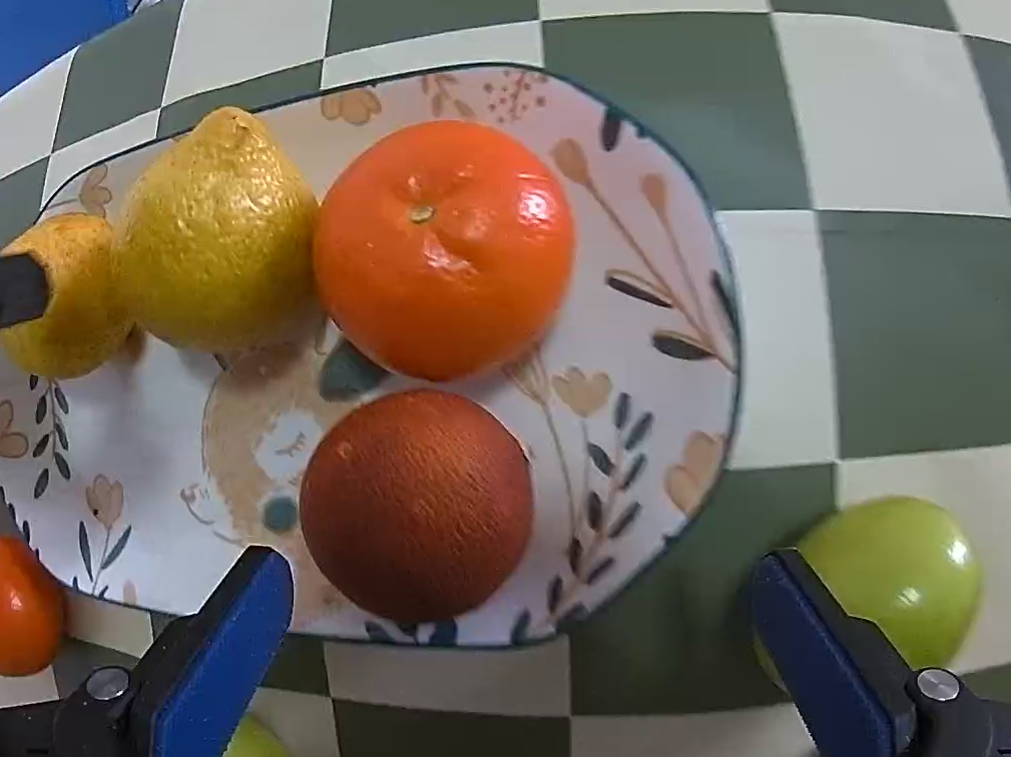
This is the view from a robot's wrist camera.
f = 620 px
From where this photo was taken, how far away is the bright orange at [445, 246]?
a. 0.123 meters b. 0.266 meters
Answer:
a. 0.123 meters
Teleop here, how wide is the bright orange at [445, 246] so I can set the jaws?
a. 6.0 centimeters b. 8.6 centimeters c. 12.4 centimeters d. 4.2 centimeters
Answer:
a. 6.0 centimeters
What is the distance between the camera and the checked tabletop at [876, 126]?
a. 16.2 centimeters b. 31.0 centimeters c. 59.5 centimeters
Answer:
a. 16.2 centimeters
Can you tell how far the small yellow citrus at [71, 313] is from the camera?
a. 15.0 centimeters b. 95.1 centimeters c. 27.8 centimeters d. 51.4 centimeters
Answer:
a. 15.0 centimeters
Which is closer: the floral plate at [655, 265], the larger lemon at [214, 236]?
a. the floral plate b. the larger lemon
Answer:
b. the larger lemon
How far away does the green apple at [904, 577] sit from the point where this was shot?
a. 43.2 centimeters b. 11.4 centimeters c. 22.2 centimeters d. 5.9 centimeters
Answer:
b. 11.4 centimeters
